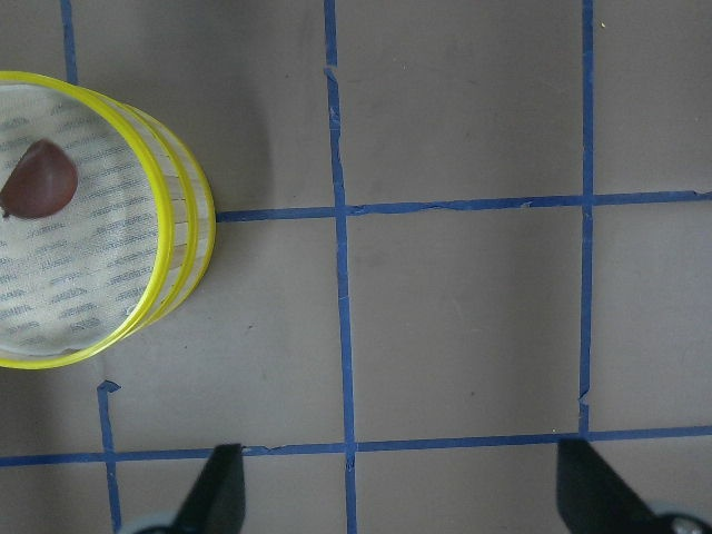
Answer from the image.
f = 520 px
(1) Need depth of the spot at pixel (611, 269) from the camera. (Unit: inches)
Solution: ~19.7 inches
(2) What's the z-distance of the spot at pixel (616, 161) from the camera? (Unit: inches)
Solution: ~19.2 inches
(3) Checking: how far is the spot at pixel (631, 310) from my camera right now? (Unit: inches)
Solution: ~19.9 inches
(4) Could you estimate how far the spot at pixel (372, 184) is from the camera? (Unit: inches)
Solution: ~19.3 inches
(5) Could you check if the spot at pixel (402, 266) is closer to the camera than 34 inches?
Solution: Yes
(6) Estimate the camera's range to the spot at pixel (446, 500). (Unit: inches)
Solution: ~20.9 inches
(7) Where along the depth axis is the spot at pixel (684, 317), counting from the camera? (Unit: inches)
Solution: ~20.0 inches
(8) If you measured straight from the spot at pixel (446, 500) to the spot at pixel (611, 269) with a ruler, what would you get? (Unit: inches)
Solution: ~11.2 inches
